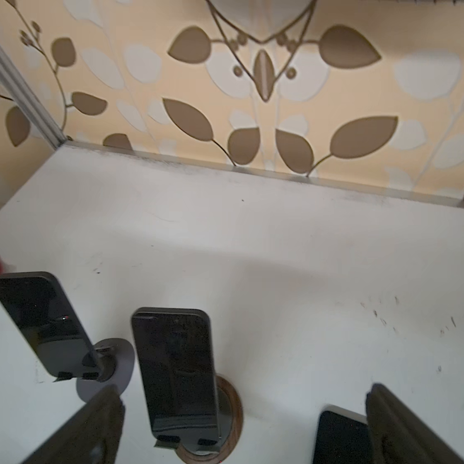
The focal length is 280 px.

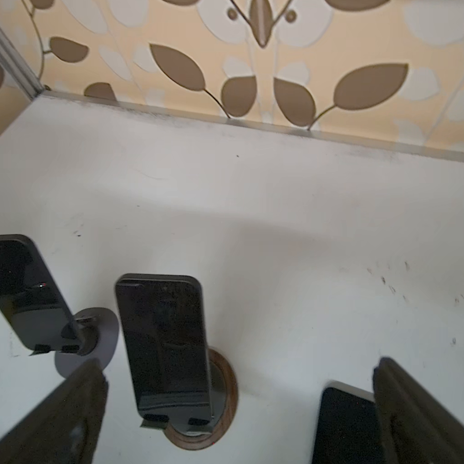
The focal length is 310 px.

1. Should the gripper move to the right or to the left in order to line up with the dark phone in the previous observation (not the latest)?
Left.
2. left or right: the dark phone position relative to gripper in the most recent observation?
Left.
